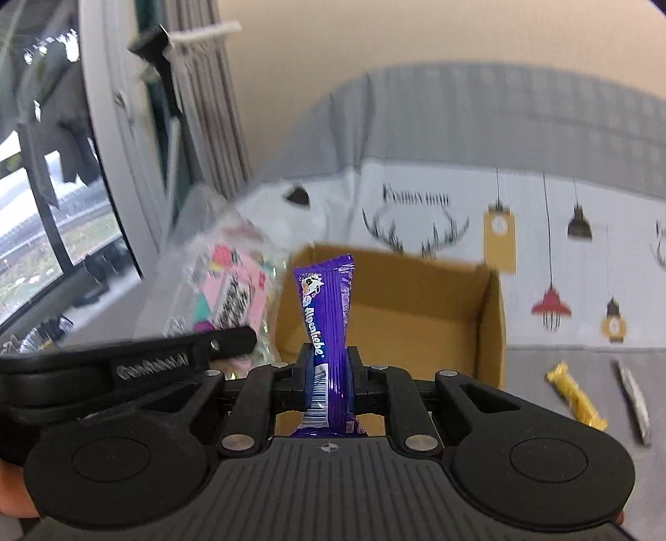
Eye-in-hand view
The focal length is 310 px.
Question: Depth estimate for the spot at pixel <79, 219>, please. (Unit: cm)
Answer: Close to 159.5 cm.

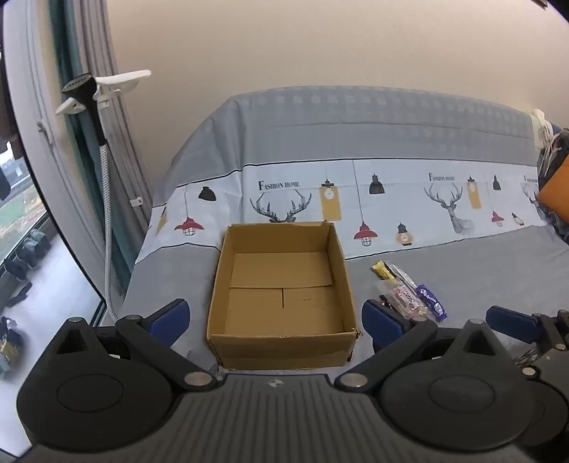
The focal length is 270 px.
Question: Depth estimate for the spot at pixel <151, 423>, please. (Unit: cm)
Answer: Close to 4.1 cm.

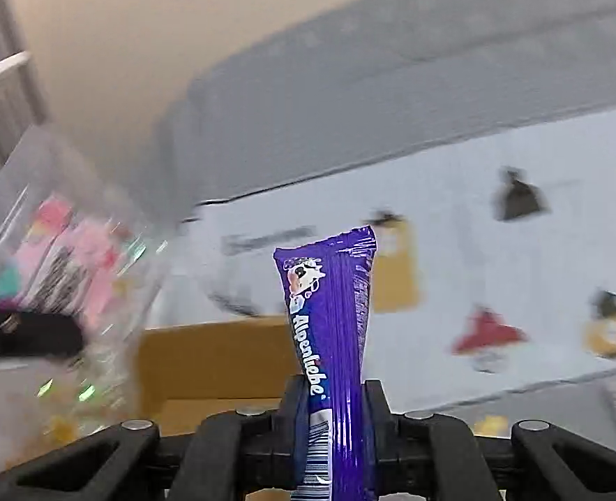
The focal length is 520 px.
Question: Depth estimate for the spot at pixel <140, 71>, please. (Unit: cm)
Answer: Close to 104.5 cm.

